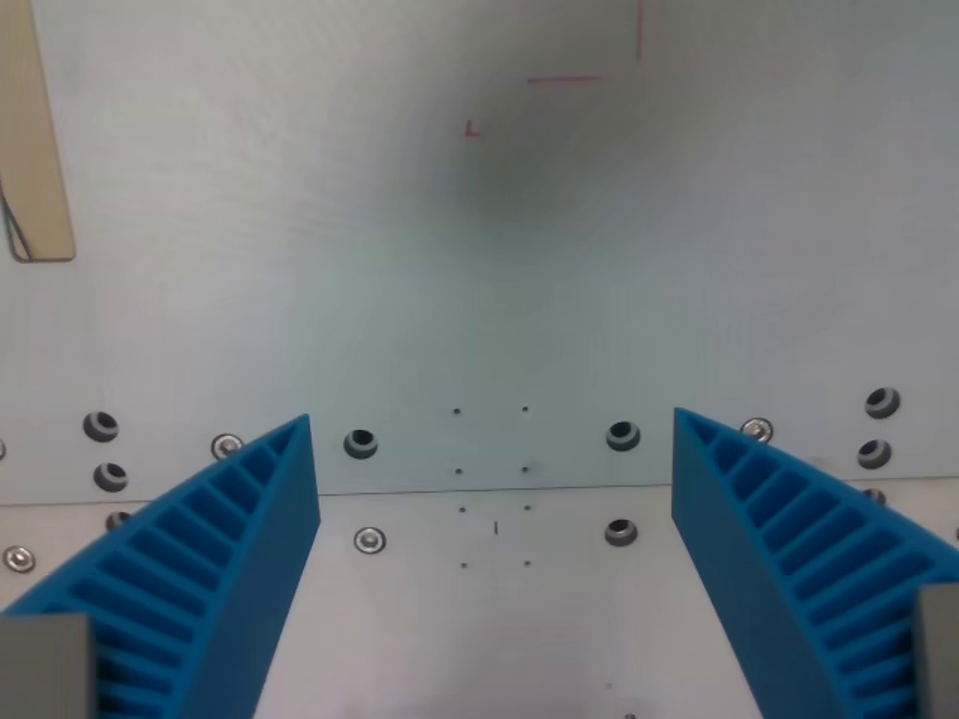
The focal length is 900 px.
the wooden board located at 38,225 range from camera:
17.1 in
